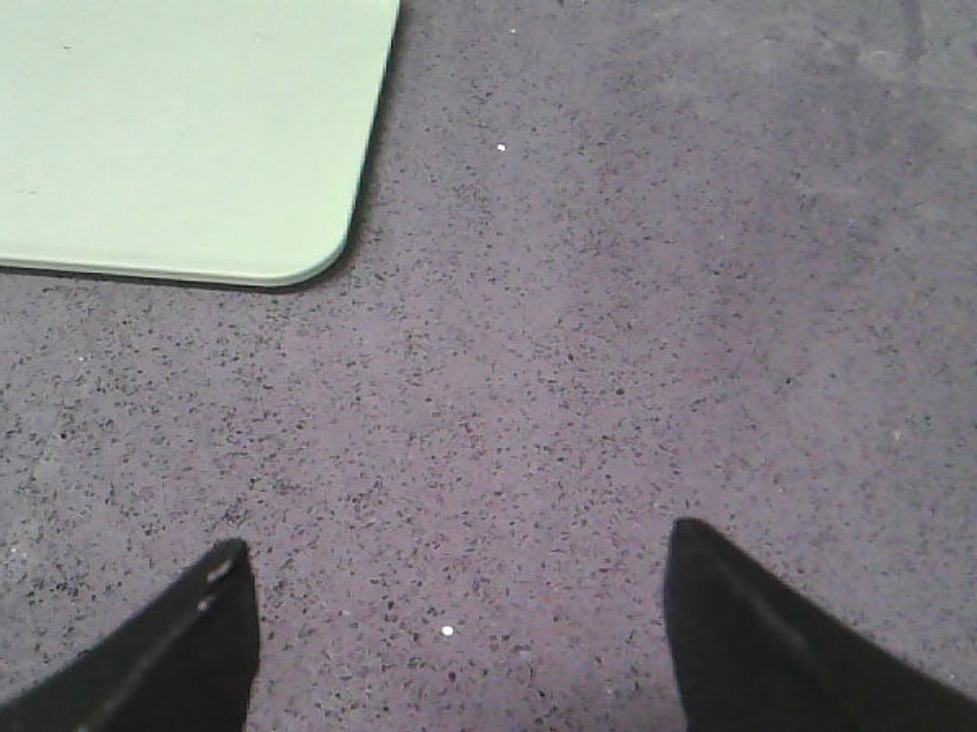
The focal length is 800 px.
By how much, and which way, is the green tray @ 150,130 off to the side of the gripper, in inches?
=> left 7 in
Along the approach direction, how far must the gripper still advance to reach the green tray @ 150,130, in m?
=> 0.36 m
